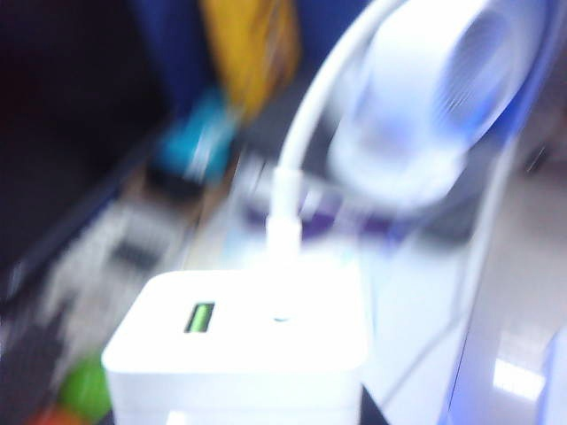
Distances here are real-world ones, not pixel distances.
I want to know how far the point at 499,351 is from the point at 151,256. 1.169 m
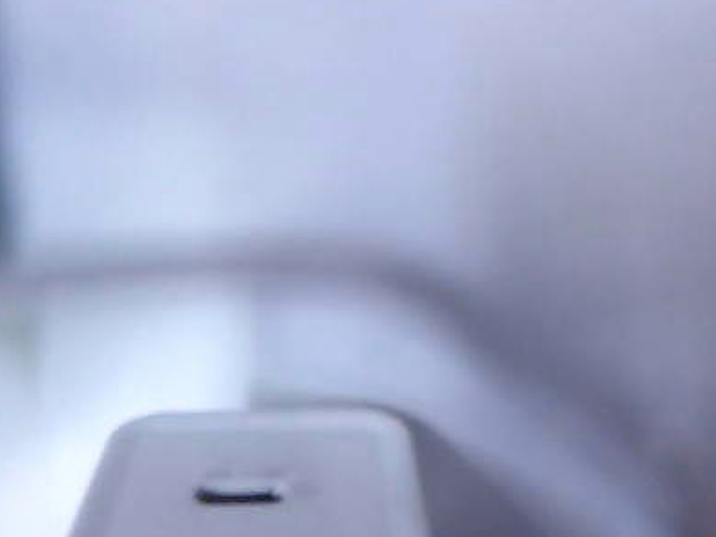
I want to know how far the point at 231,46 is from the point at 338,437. 0.042 m
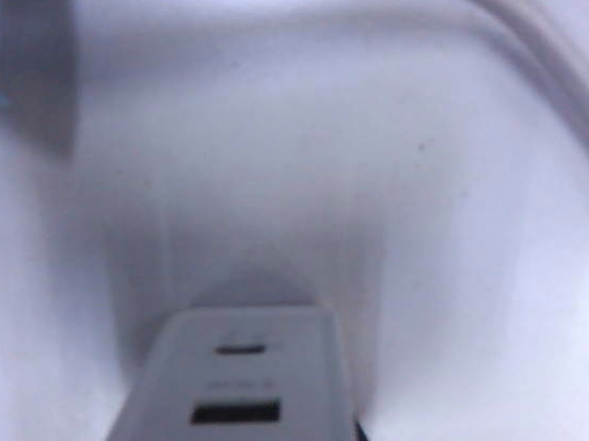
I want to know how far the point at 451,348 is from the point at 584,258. 0.032 m
